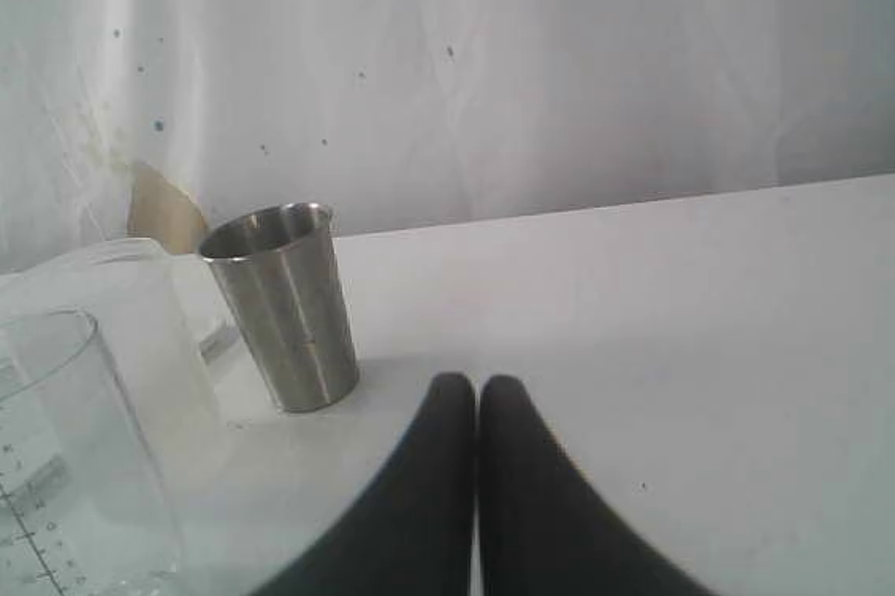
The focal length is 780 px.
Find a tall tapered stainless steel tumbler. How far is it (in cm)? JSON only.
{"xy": [271, 262], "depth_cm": 46.2}
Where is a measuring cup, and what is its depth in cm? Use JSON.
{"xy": [72, 544], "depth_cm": 31.9}
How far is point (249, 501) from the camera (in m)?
0.45
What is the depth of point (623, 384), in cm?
48.0
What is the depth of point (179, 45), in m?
0.82
